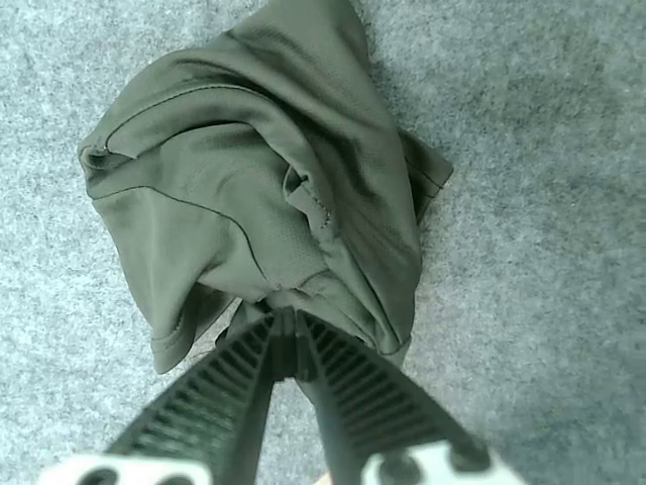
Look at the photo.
Quick one: depth of pixel x=556, y=198, in centimeters? Round it. 22 cm.
Range to pixel x=105, y=292, in centimeters? Round it. 25 cm.
Do you think pixel x=113, y=317 or pixel x=257, y=293 is closer to the camera? Pixel x=257, y=293.
If you stretched a string from pixel x=60, y=139 straight to pixel x=224, y=385, how long would it be, in centimeters? Round it. 20 cm.
